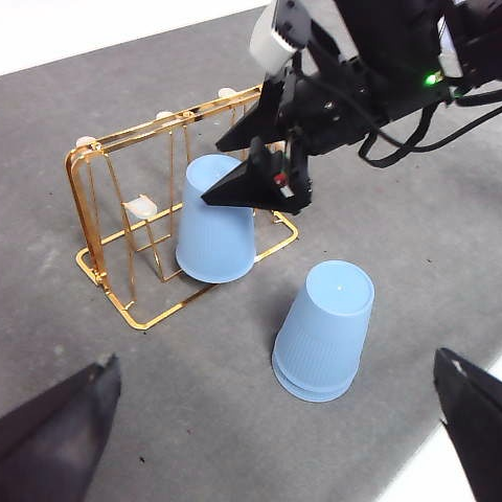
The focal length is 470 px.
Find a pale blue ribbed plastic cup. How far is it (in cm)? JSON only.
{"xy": [215, 219], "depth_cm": 42.6}
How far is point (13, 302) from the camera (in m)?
0.485
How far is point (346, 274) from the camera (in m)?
0.392
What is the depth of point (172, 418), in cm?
42.7
